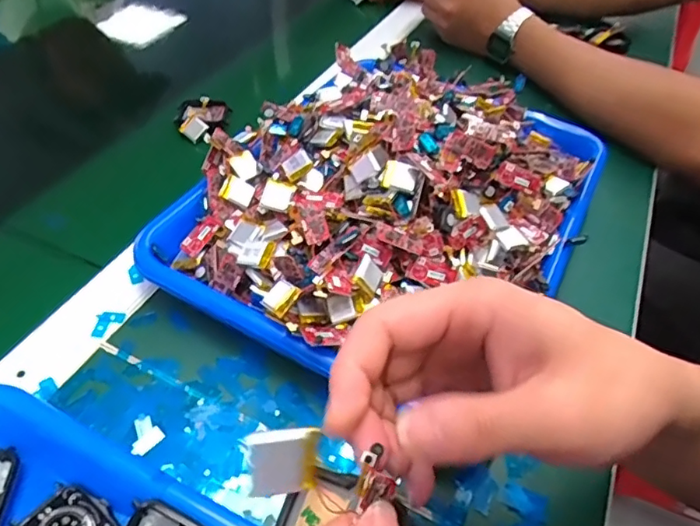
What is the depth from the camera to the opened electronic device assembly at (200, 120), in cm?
50.4
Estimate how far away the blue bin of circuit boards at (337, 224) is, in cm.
40.6
